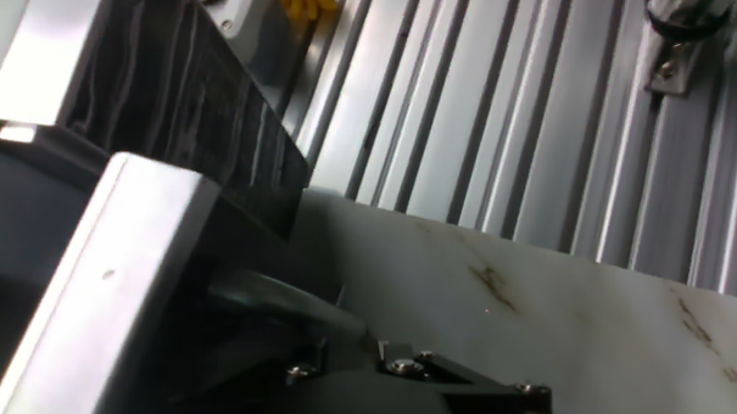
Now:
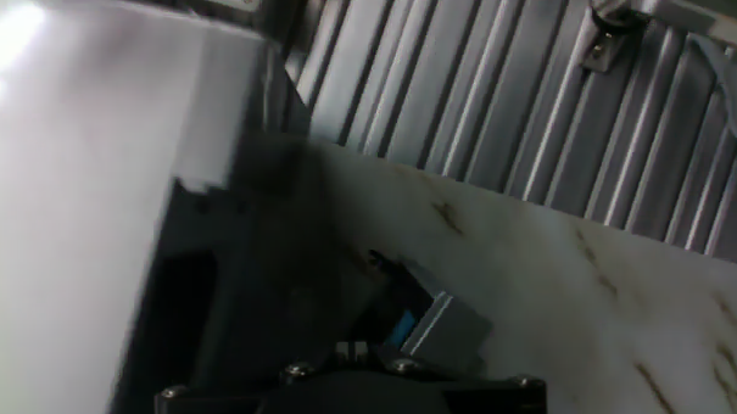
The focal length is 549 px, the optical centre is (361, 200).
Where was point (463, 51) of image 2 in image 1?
[495, 84]
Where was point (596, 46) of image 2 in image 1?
[664, 64]
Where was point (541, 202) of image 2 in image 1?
[621, 263]
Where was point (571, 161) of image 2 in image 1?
[655, 207]
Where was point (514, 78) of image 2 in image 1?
[564, 110]
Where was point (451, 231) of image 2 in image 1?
[498, 307]
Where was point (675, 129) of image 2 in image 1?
out of view
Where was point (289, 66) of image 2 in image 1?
[288, 118]
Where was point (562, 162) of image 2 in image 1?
[642, 209]
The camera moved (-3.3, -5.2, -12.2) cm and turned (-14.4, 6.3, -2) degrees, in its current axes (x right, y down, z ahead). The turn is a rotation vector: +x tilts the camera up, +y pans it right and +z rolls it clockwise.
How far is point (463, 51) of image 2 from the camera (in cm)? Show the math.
In image 1: (495, 84)
Lens distortion: small
Without the rotation = (495, 84) rotated by (14.4, -6.3, 2) degrees = (448, -63)
Shift in y = -63 - 51 = -114 px
Pixels from centre = -63 - 200 = -263 px
Depth = (focal length * move down - pixels from centre * move ahead) / shift = (549 * (-5.2) - (-263) * (-12.2)) / (-114) = (-2854.8 - 3208.6) / (-114) = -6063.4 / (-114) = 53.2 cm
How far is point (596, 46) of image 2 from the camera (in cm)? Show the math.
In image 1: (664, 64)
Lens distortion: small
Without the rotation = (664, 64) rotated by (14.4, -6.3, 2) degrees = (621, -72)
Shift in y = -72 - 46 = -118 px
Pixels from centre = -72 - 200 = -272 px
Depth = (focal length * move down - pixels from centre * move ahead) / shift = (549 * (-5.2) - (-272) * (-12.2)) / (-118) = (-2854.8 - 3318.4) / (-118) = -6173.2 / (-118) = 52.3 cm
